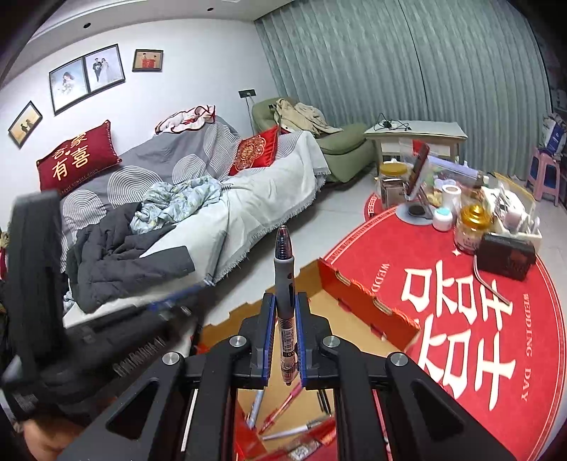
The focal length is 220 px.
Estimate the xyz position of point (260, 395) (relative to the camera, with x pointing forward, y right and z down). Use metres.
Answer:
(0.297, -0.042, 0.255)

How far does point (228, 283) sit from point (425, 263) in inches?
41.77

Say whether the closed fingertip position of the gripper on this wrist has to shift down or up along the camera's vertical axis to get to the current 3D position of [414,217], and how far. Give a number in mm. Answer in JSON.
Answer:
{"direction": "up", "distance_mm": 113}

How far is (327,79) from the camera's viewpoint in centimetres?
197.5

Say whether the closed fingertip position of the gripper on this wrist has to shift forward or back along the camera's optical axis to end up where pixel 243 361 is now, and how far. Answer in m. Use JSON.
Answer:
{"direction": "back", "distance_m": 0.059}

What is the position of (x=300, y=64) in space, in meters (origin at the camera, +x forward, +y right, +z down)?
(1.991, 0.181, -2.158)

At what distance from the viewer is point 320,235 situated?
1435mm

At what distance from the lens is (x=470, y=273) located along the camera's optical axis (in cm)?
36.4

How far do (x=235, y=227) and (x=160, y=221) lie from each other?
0.391m

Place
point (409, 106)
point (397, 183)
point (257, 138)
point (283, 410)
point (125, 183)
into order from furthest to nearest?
point (409, 106)
point (257, 138)
point (125, 183)
point (397, 183)
point (283, 410)

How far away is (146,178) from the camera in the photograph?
118.0 centimetres

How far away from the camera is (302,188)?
4.684 feet

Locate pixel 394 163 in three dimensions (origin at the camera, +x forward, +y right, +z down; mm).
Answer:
(714, 409, -297)

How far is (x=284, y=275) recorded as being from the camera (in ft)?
0.350

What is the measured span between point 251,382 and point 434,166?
78.0cm

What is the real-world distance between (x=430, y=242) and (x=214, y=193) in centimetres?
101.3

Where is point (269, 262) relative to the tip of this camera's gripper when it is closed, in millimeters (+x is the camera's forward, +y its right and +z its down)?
(1189, -97, 83)

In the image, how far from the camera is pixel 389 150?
52.77 inches

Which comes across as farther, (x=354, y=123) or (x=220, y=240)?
(x=354, y=123)

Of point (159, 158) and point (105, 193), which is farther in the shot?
point (159, 158)

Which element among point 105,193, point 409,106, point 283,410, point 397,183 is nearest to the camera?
point 283,410

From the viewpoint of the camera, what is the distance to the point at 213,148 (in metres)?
1.522

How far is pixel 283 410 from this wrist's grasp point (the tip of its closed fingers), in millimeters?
268

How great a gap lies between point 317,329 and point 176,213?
3.580ft

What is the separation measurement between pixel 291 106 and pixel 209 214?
1.649m

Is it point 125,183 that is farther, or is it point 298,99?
point 298,99

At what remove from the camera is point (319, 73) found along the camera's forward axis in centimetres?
197.1
